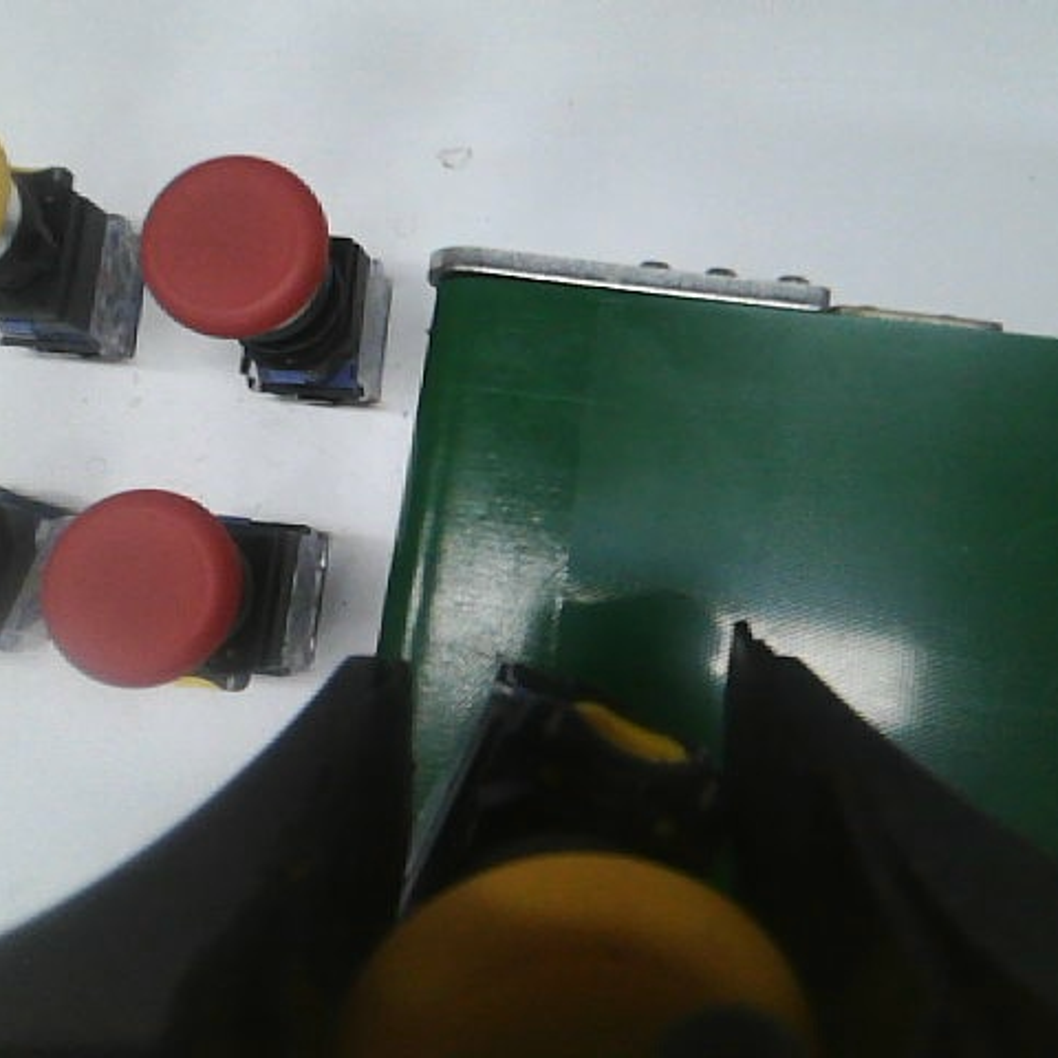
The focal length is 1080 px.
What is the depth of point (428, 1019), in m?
0.088
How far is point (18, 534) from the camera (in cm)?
25.8
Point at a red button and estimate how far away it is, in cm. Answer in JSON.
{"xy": [236, 230], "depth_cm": 21.7}
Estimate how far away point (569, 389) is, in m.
0.213
